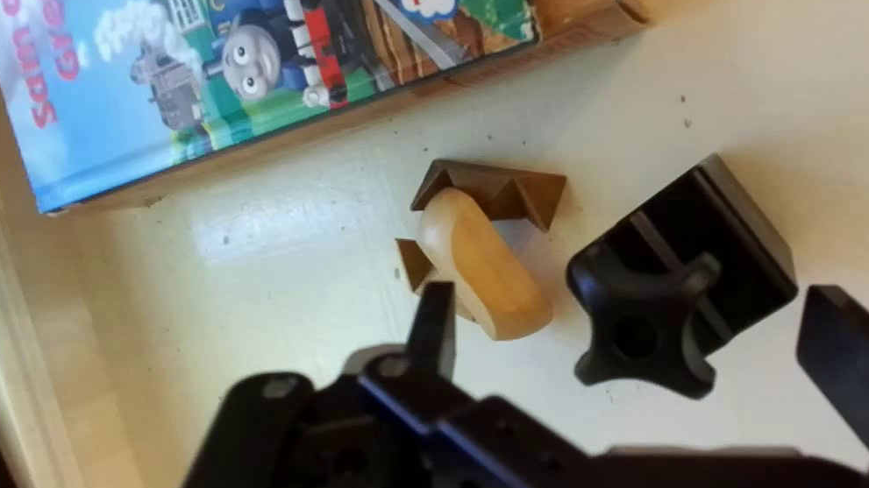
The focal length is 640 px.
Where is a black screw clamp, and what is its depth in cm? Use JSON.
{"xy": [684, 275], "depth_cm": 15.9}
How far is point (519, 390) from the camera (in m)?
0.298
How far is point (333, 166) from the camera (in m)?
0.315
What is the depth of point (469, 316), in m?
0.275
